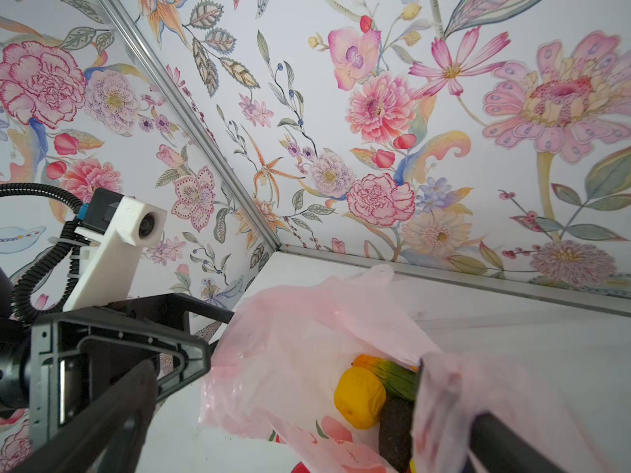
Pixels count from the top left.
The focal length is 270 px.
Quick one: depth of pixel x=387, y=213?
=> 0.598 metres
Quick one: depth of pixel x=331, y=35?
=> 0.400 metres
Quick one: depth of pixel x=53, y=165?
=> 0.509 metres
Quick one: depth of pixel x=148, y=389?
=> 0.087 metres
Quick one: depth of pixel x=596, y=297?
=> 0.465 metres
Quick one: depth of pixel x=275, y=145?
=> 0.626 metres
